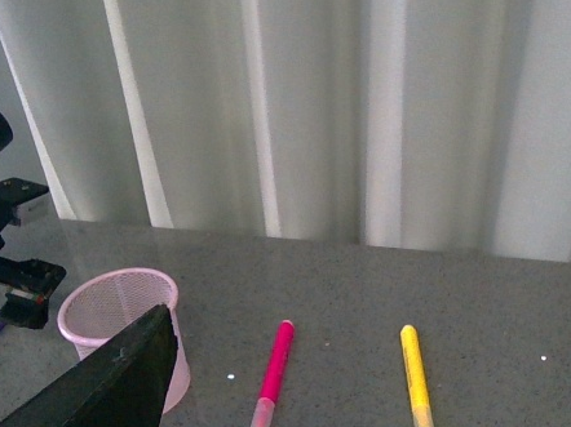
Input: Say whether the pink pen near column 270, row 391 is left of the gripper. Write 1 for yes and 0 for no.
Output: 1
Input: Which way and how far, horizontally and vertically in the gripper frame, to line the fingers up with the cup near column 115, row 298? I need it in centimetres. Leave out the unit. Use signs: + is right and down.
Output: [-20, 22]
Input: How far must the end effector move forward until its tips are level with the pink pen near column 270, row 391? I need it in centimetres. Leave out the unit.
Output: 23
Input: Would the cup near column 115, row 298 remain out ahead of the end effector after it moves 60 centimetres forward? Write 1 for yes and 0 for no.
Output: 0
